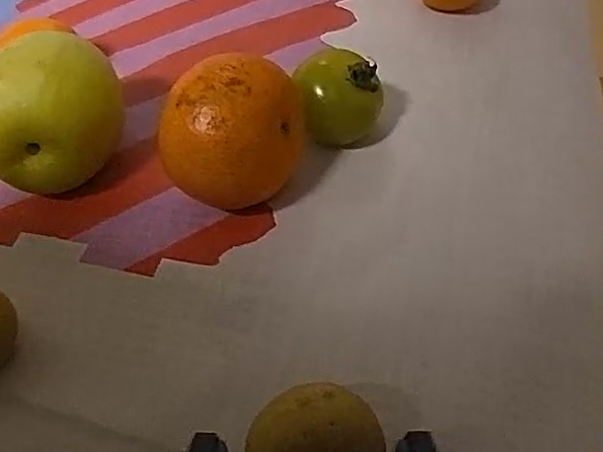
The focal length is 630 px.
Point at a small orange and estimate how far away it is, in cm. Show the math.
Location: (230, 140)
Opposite edges: (213, 206), (251, 55)
Span in the image = sqrt((251 - 213)**2 + (206 - 55)**2) = 156 px
Actual span ~ 4.1 cm
Distance from the camera = focal length * actual span / span in the image = 630 * 4.1 / 156 = 16.6 cm
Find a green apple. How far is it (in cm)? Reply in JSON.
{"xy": [45, 107], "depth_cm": 15.7}
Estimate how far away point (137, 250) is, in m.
0.170
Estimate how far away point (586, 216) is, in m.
0.166
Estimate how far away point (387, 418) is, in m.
0.136
